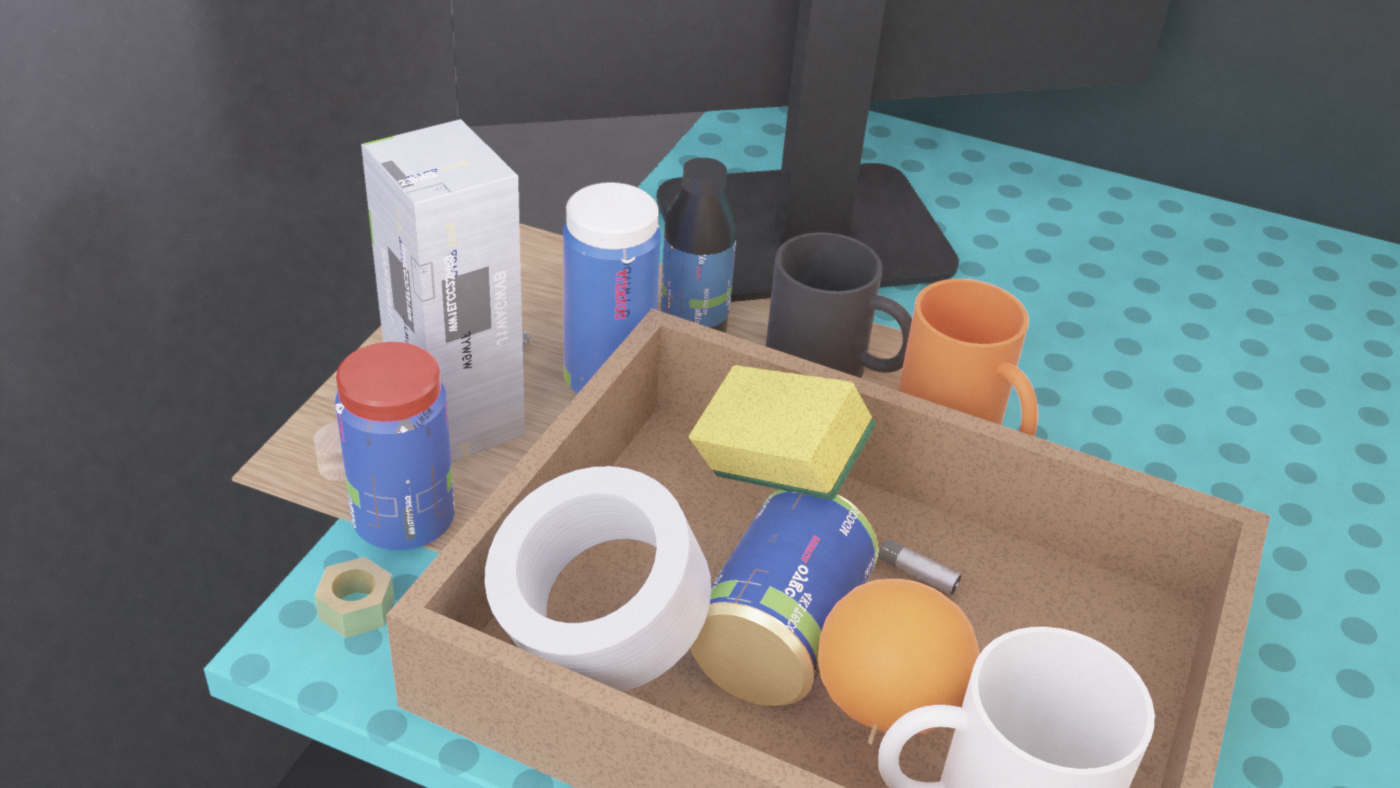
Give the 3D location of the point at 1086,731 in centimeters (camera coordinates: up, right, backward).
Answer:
(-17.2, 19.7, -70.6)

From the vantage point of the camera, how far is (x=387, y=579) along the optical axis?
79.8cm

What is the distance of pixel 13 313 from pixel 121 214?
0.119m

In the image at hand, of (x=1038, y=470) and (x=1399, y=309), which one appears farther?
(x=1399, y=309)

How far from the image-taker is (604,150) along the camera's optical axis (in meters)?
2.723

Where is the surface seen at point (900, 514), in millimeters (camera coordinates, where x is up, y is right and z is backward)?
(-77, 128, -885)

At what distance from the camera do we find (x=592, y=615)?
0.806m

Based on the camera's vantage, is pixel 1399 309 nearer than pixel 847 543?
No

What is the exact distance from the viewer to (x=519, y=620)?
700 millimetres

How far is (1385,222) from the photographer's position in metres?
1.173

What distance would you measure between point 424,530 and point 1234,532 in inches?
18.68

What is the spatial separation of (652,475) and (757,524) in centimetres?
13.3

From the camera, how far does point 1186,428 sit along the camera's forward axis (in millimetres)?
976

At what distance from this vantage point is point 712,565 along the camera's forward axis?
841 mm

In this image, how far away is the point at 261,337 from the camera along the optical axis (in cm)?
129.7

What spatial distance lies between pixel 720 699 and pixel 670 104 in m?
0.462

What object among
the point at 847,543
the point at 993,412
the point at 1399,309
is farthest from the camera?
the point at 1399,309
